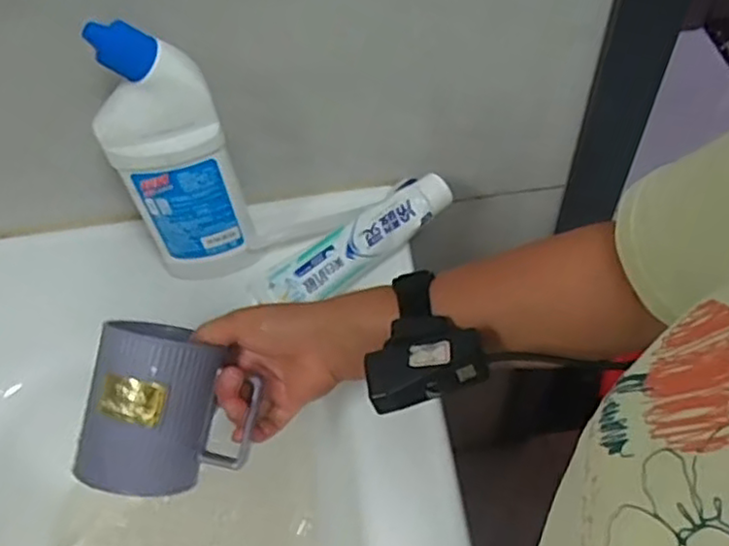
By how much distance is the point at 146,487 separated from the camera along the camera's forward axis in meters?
0.464

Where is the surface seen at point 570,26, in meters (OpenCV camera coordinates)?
(0.167, -0.200, 0.543)

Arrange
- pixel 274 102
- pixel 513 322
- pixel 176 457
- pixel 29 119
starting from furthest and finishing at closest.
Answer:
1. pixel 274 102
2. pixel 29 119
3. pixel 176 457
4. pixel 513 322

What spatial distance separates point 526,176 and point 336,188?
19.3 centimetres

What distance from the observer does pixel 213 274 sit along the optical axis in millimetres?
621

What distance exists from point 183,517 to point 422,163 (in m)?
0.388

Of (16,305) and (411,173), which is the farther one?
(411,173)

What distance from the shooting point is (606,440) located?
30.7 cm

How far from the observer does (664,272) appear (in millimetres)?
348

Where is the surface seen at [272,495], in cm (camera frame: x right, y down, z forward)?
(-8.0, 19.5, 61.5)

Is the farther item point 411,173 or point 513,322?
point 411,173

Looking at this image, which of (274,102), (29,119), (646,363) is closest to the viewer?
(646,363)

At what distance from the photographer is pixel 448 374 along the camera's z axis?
0.394m

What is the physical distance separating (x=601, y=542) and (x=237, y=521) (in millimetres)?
400

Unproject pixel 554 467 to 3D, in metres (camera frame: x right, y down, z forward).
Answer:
(0.362, 0.370, 1.294)

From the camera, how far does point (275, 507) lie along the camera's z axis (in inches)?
24.12

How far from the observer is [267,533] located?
0.608 m

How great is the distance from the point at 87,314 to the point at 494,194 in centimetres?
40.3

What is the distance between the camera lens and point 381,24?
531 mm

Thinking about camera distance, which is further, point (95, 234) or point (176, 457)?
point (95, 234)

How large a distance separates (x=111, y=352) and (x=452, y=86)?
34.6 cm

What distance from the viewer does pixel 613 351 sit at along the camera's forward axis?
409mm

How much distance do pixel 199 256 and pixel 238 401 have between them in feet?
0.548
